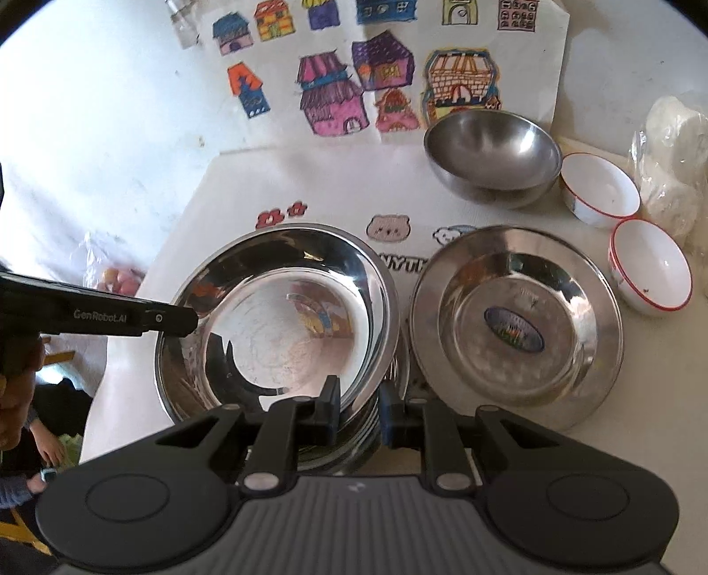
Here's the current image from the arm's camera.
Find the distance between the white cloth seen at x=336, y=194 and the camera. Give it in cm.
32.9 centimetres
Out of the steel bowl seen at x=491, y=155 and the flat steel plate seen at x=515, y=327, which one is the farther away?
the steel bowl
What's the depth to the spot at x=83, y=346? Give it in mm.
1190 millimetres
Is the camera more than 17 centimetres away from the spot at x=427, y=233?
yes
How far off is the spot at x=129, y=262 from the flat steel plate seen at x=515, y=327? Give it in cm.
112.2 centimetres
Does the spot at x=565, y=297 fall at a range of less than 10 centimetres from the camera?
no
